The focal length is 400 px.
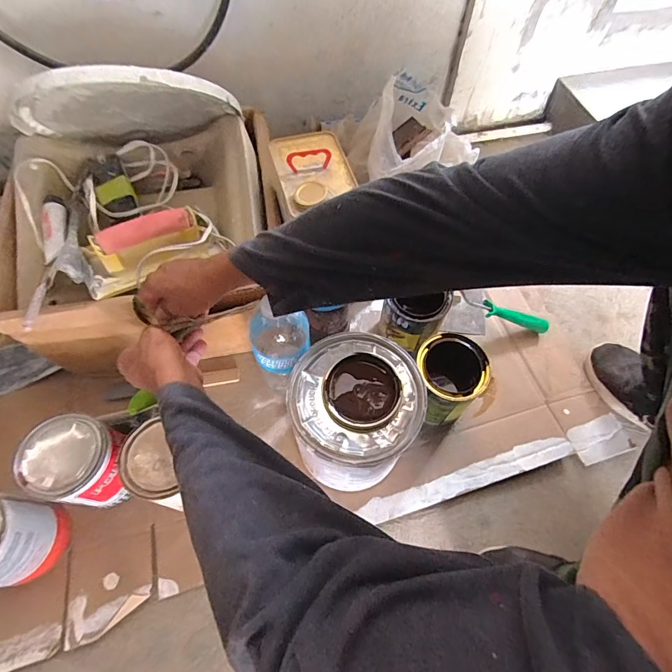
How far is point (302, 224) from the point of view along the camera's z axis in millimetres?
384

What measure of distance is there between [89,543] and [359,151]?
2.733 feet

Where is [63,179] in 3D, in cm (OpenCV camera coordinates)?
(-42.1, -24.2, 63.6)

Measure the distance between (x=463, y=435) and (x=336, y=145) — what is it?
511 mm

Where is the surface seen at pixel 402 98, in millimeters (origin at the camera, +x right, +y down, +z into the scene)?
(150, -523, 869)

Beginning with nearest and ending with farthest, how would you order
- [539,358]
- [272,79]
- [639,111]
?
[639,111], [539,358], [272,79]

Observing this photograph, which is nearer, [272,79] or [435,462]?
[435,462]

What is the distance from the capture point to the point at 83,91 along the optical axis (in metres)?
0.52

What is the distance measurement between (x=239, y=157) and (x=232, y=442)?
0.46 metres

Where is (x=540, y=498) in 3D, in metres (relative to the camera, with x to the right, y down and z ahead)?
(0.328, 0.261, 0.616)

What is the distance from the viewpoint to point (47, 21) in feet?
2.29

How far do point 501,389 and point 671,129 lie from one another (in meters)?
0.54

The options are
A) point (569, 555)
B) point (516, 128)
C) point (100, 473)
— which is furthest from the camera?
point (516, 128)

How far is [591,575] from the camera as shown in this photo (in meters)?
0.19

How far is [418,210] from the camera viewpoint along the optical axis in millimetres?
323

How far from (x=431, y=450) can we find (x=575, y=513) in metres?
0.25

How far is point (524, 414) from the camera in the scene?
67.2 cm

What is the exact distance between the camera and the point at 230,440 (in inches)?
13.99

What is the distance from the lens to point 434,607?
0.21 meters

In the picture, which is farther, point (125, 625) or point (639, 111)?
point (125, 625)

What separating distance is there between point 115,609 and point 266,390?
352 millimetres

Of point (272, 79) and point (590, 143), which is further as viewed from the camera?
point (272, 79)

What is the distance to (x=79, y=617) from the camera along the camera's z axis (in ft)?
1.75
